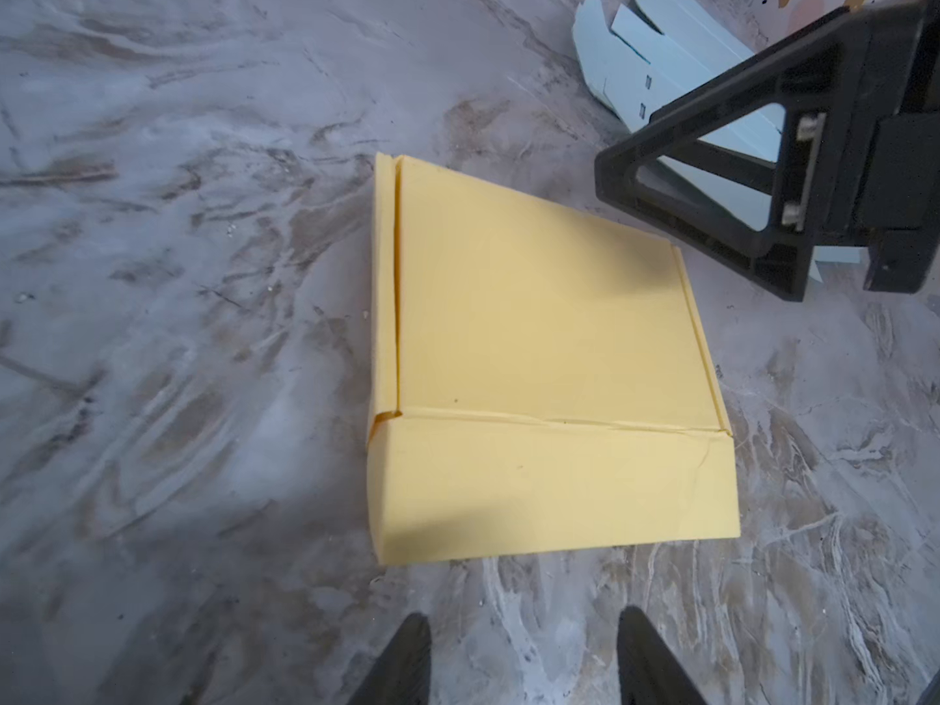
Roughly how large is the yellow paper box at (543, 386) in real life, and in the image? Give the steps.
True size ≈ 13.5 cm
Edges: (528, 195), (556, 549)
Size in pixels = √((556 - 528)² + (549 - 195)²) = 355 px
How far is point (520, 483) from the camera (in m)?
0.145
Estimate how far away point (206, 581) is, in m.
0.134
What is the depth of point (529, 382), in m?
0.156
